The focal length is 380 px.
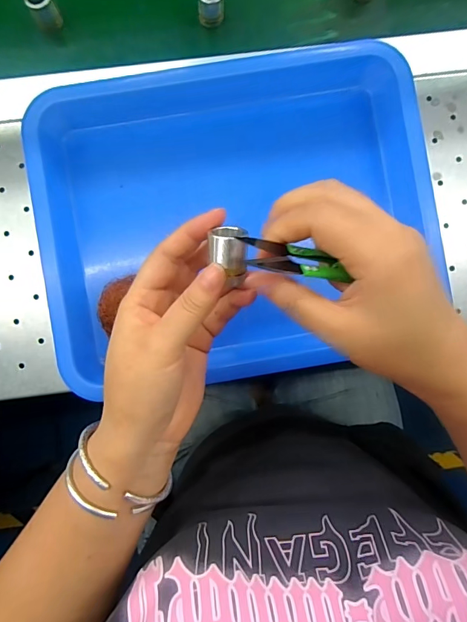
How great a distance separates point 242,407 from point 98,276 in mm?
295

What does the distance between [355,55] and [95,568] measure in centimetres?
42.4

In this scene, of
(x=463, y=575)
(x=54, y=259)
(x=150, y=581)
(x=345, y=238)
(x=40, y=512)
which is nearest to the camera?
(x=345, y=238)

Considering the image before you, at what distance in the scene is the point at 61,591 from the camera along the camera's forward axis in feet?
0.780

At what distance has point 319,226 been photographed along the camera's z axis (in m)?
0.176

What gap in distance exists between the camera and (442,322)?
7.43 inches

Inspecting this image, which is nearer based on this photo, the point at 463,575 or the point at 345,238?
the point at 345,238

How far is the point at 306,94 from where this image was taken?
1.088 feet

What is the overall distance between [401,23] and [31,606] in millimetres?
545

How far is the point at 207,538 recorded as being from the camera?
0.783ft

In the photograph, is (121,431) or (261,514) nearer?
(121,431)

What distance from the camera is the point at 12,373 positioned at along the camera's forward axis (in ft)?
1.093

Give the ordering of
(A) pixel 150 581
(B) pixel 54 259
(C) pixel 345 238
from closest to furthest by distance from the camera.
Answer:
(C) pixel 345 238 → (A) pixel 150 581 → (B) pixel 54 259

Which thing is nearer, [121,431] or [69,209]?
[121,431]

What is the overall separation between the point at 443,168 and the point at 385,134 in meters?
0.066

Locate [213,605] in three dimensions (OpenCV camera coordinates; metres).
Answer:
(-0.011, 0.151, 0.201)

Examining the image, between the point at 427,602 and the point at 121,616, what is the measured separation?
0.158 m

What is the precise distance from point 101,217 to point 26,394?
17.1 cm

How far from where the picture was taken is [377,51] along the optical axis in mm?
312

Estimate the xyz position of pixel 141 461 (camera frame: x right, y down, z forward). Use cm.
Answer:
(-5.3, 8.6, 22.1)

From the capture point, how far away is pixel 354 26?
13.77 inches

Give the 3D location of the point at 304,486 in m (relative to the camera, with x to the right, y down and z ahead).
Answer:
(0.055, 0.136, 0.303)

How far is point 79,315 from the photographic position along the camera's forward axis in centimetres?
31.8
